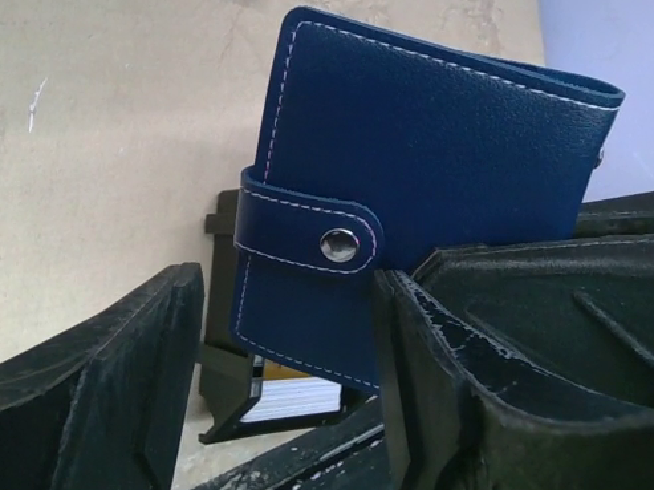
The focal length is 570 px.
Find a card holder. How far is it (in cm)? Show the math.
Position in the image: (430, 144)
Edge pixels: (245, 171), (512, 243)
Size in the image = sqrt((512 - 245)^2 + (243 - 171)^2) = 277 px
Physical size ≈ 6.7 cm
Depth = focal length * physical size / size in the image = 570 * 6.7 / 277 = 13.8 cm
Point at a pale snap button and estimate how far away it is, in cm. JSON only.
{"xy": [337, 243], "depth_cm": 14.2}
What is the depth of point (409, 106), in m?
0.126
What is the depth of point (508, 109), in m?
0.121
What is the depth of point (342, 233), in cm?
14.0
